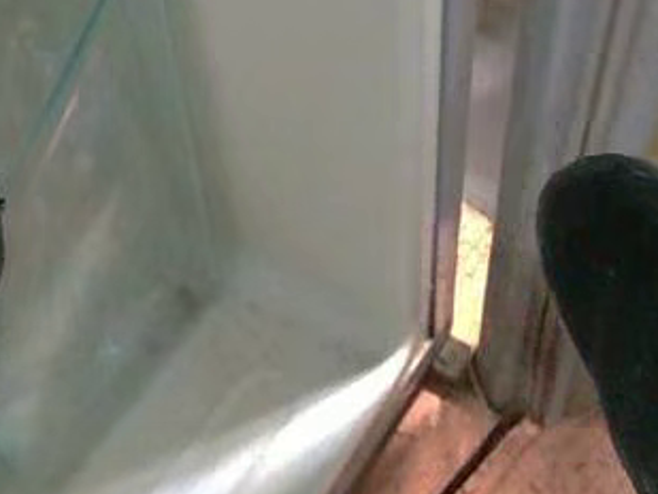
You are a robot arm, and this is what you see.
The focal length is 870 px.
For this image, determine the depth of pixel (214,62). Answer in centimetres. 29.0 cm
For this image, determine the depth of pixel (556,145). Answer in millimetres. 255 mm
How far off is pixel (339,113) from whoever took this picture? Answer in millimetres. 282 mm
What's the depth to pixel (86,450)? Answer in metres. 0.326 m
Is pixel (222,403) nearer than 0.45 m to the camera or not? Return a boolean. True
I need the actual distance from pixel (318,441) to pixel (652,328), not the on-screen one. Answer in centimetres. 26.1 cm
